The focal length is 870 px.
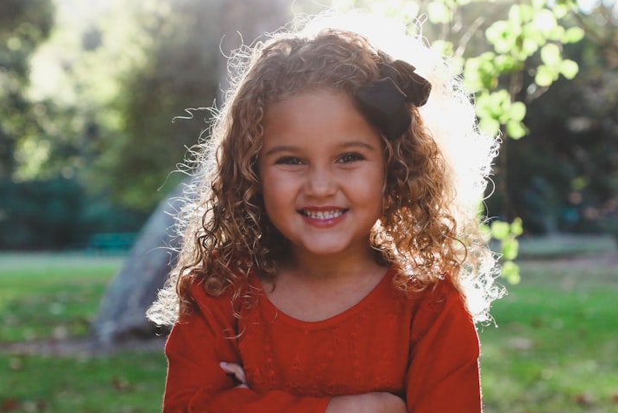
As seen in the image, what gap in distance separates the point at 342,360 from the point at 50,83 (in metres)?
22.5

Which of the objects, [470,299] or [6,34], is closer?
[470,299]

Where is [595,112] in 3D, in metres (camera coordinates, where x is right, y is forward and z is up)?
(7.34, 21.93, 2.42)

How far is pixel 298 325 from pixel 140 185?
24.6 metres

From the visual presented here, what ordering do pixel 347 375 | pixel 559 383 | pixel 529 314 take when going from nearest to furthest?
pixel 347 375, pixel 559 383, pixel 529 314

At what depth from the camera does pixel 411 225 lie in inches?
87.7

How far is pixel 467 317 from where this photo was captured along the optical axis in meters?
2.04

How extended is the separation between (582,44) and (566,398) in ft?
56.4

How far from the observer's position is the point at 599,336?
30.1 feet

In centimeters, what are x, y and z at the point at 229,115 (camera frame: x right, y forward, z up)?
(-20, 223, 23)

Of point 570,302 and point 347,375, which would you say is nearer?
point 347,375

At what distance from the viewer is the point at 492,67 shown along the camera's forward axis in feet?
10.7

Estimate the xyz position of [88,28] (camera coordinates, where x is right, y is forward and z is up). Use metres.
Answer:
(-8.55, 34.24, 6.91)

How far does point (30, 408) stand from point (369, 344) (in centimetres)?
505

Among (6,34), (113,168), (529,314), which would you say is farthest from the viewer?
(113,168)

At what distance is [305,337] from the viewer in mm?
2034

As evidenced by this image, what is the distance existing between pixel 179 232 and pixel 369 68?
908mm

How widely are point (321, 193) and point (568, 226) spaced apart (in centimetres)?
3359

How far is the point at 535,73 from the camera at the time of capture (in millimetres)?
3813

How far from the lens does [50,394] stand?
270 inches

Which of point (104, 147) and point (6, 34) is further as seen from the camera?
point (104, 147)

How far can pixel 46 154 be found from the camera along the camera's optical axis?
22.0 m

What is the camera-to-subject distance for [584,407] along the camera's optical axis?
241 inches
